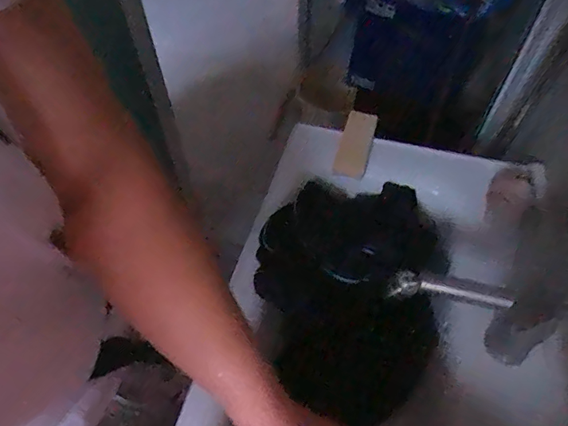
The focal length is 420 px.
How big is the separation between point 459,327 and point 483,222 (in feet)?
0.509

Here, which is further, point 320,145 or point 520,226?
point 320,145

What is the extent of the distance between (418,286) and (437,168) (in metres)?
0.261

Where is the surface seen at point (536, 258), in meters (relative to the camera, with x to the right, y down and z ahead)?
(0.310, 0.056, 0.515)

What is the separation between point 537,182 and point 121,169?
1.708ft

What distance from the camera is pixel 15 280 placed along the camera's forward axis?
0.819 ft

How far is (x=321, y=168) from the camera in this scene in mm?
656

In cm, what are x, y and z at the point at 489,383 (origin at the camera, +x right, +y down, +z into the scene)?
(24.2, 20.1, 50.0)

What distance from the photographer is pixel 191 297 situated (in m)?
0.297

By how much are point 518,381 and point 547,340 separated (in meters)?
0.060

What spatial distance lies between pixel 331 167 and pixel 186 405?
38.7 centimetres

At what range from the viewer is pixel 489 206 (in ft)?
1.906

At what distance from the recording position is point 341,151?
66.2 cm

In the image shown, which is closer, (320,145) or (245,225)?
(245,225)

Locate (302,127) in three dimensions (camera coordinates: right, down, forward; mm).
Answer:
(30, -137, 669)

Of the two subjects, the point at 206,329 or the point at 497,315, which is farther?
the point at 497,315

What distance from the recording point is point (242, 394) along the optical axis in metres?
0.302

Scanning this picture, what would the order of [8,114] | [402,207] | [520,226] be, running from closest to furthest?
[8,114] < [520,226] < [402,207]

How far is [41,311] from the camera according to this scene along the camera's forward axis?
29.3 cm

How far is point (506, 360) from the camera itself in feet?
1.602

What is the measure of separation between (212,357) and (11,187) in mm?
170

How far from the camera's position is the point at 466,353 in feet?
1.682

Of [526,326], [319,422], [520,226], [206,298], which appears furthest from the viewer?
[520,226]
